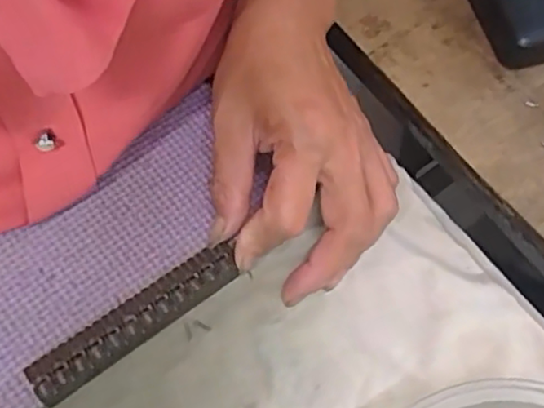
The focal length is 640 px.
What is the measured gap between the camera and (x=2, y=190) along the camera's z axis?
0.314 m

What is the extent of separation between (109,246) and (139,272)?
0.78 inches

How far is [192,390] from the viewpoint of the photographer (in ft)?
0.960

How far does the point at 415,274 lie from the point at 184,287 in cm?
10.9

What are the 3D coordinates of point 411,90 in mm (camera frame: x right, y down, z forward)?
(74, -59, 328)

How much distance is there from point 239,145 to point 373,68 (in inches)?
3.62

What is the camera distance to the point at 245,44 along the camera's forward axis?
0.296m

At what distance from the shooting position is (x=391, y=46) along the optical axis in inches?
13.40

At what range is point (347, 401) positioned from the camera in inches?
11.35

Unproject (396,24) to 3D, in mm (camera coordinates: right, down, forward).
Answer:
(70, -100, 348)

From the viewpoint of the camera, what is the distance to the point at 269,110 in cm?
27.8

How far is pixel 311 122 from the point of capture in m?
0.272

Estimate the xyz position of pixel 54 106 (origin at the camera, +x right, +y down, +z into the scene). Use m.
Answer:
(-0.092, -0.043, 0.297)

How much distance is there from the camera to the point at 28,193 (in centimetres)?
31.2

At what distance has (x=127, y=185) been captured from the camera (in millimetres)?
337

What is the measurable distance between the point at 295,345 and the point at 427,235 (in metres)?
0.089
